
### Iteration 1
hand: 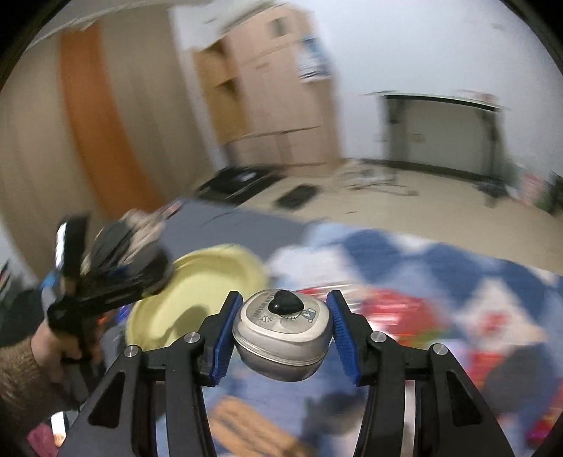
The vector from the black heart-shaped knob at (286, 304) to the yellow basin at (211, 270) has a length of 31.8 centimetres.
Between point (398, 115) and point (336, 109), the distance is 54.3 centimetres.
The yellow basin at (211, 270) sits 38.6 centimetres from the camera.

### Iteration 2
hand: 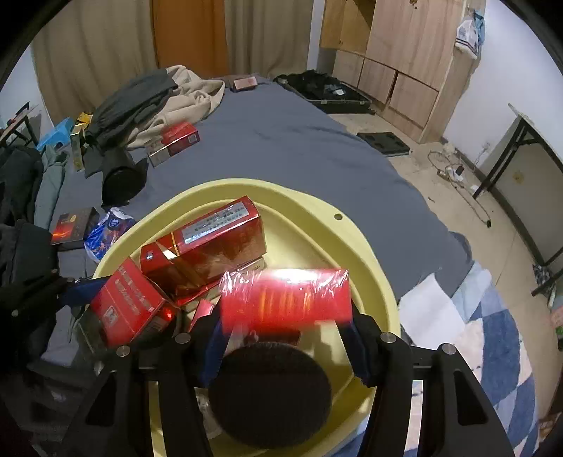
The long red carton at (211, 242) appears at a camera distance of 13.4 centimetres.
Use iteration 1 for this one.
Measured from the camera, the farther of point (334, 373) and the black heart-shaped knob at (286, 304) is point (334, 373).

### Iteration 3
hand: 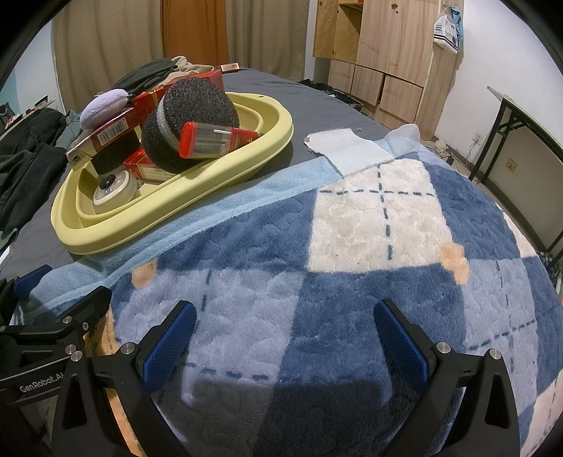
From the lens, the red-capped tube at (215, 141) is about 12.1 centimetres away.
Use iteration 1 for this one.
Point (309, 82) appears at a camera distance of 134.6 centimetres.
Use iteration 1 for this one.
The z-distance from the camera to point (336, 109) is 163.0 centimetres.

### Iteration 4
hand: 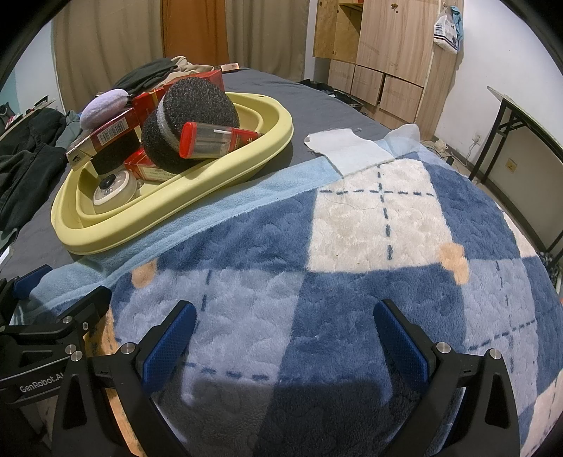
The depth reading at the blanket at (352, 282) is 10.4 centimetres.
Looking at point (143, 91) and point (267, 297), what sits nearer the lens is point (267, 297).
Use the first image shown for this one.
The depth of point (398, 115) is 137.8 centimetres.
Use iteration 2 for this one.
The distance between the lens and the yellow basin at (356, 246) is 17.1 centimetres.
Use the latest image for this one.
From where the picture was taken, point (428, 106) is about 107.7 centimetres away.
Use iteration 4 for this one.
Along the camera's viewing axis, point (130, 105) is 15.8 centimetres out.
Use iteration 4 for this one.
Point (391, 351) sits 7.7 centimetres from the camera.
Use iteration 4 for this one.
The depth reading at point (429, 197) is 13.5 centimetres.
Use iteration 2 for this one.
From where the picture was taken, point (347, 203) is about 23.3 centimetres away.
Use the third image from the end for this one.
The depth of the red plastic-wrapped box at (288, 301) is 9.2 centimetres.
